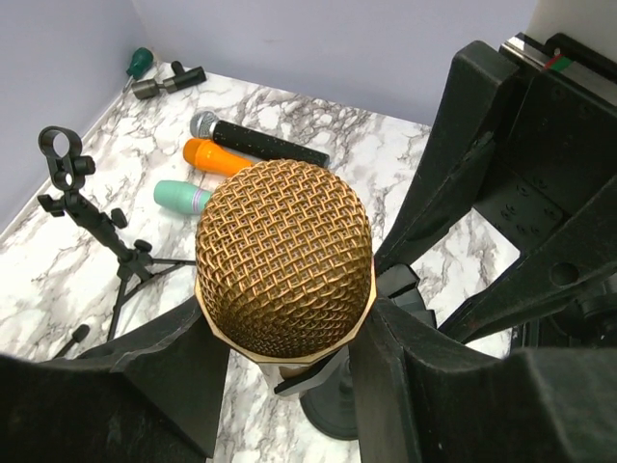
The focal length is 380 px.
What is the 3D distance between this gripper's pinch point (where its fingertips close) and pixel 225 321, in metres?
0.056

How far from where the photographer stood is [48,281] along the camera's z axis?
51.2cm

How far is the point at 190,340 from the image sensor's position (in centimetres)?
8.8

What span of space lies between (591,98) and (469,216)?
47.4 cm

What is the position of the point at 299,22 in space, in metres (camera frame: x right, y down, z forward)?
(-0.019, -0.341, 0.600)

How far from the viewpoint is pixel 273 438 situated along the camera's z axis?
42.0 cm

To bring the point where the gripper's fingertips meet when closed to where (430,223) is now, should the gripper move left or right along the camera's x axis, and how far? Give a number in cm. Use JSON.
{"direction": "right", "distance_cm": 6.0}

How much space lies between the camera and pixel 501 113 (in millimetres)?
136

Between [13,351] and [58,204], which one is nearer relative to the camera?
[58,204]

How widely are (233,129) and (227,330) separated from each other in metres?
0.535

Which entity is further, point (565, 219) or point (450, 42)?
point (450, 42)

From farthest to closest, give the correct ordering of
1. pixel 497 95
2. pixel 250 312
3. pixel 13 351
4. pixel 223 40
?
pixel 223 40 → pixel 13 351 → pixel 497 95 → pixel 250 312

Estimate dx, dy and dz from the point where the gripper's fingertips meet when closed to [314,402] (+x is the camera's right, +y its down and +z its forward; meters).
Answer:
(0.011, 0.171, 0.281)

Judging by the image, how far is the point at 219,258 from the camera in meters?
0.090

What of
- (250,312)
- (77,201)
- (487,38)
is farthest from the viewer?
(487,38)

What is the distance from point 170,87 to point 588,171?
2.291 feet

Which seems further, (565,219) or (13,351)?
(13,351)

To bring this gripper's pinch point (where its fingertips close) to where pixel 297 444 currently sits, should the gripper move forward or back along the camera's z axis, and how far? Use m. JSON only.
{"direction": "forward", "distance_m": 0.268}

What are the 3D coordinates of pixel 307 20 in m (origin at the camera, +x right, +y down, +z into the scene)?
(-0.006, -0.340, 0.592)

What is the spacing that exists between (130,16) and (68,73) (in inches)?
6.75

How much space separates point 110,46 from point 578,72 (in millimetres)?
742

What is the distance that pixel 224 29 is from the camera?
2.151ft

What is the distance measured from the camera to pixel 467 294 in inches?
19.71

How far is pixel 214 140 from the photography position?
1.934 feet

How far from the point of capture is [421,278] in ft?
1.681

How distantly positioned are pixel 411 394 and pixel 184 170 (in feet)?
1.975

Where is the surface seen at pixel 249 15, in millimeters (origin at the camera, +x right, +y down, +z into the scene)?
(-102, -364, 619)
